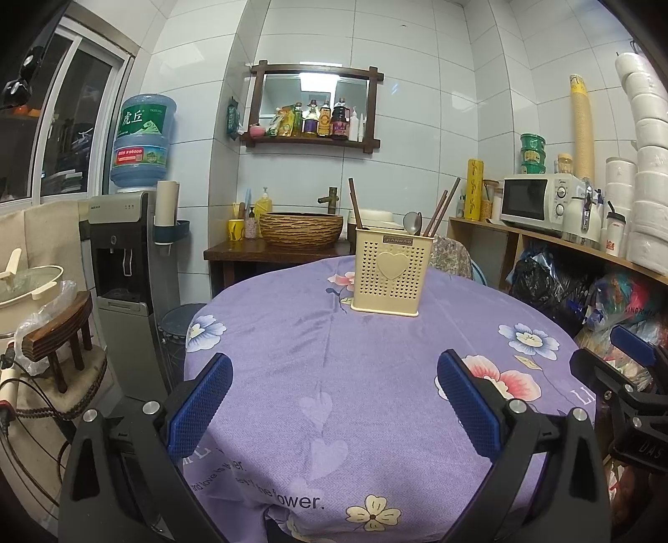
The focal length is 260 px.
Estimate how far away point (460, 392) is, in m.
0.09
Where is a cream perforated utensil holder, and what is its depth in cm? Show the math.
Pixel: (390, 261)
Edge pixels: (355, 268), (424, 275)
Apparent size = √((424 − 355)² + (275 − 268)²) = 69 px
Real size ≈ 12.9 cm
Distance from the camera = focal length × real size ÷ apparent size = 260 × 12.9 ÷ 69 = 48.6 cm
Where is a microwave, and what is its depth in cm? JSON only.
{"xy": [534, 202], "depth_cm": 83.2}
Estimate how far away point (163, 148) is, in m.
0.75
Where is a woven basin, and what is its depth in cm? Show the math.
Pixel: (297, 230)
Edge pixels: (301, 213), (301, 248)
Apparent size = 248 − 213 = 35 px
Real size ≈ 14.3 cm
Distance from the camera = focal length × real size ÷ apparent size = 260 × 14.3 ÷ 35 = 106.2 cm
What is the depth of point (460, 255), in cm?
105.0
